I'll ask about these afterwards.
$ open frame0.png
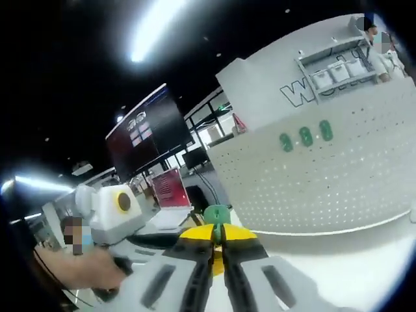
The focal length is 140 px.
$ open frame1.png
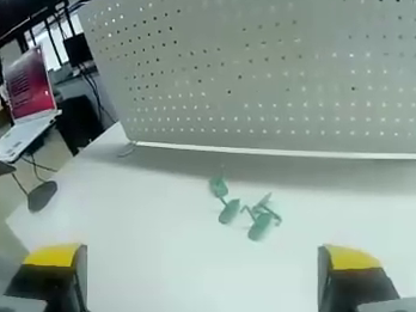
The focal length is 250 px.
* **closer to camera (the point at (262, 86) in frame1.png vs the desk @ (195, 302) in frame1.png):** the desk @ (195, 302) in frame1.png
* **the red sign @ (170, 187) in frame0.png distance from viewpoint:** 78.2 cm
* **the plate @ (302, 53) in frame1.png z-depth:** 32.4 cm
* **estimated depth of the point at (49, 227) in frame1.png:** 43.9 cm
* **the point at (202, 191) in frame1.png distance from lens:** 43.2 cm
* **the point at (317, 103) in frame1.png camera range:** 36.1 cm
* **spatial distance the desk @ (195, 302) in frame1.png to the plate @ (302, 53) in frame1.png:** 35.9 cm
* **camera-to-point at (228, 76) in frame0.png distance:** 262.6 cm
